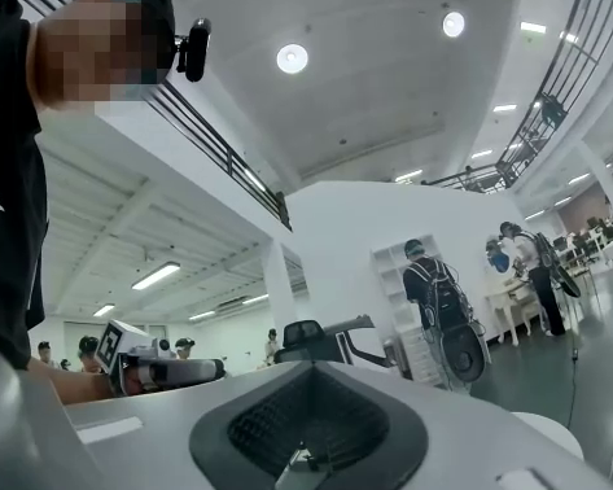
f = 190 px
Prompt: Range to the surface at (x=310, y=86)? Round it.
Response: 151in from the camera.

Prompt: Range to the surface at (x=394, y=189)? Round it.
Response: 122in from the camera.

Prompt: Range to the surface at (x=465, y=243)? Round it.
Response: 97in from the camera.

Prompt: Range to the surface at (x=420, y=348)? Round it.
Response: 75in from the camera.

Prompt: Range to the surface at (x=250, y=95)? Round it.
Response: 146in from the camera.

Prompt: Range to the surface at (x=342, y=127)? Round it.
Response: 199in from the camera.

